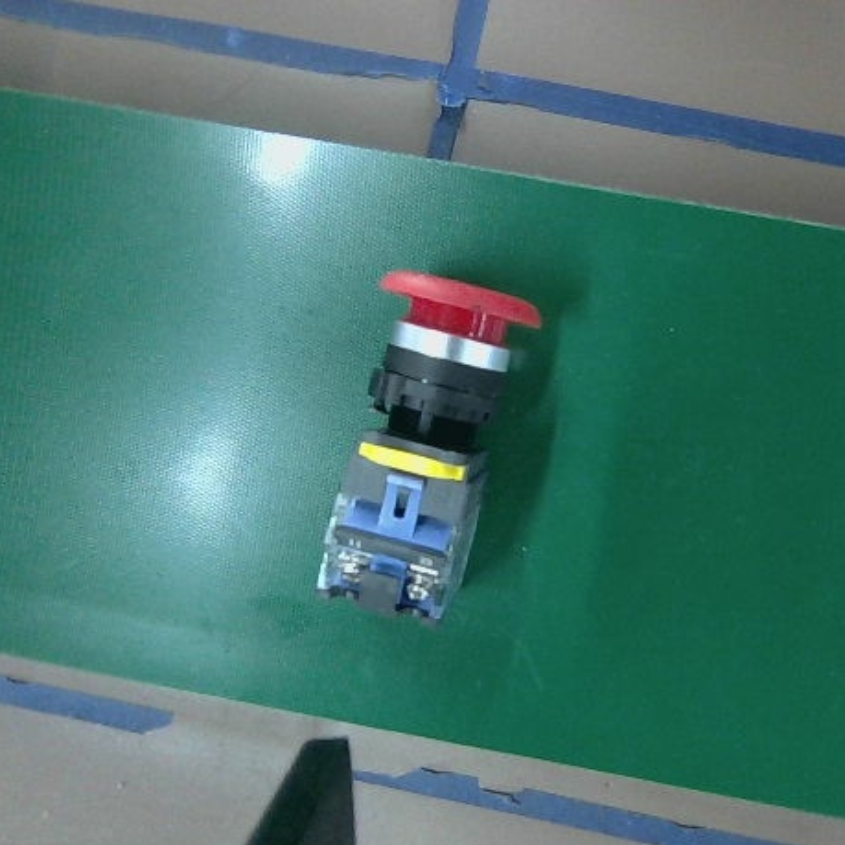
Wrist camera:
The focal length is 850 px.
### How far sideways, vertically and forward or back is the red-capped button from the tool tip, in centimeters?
Head 3.4 centimeters to the left, 8.7 centimeters up and 4.5 centimeters forward.

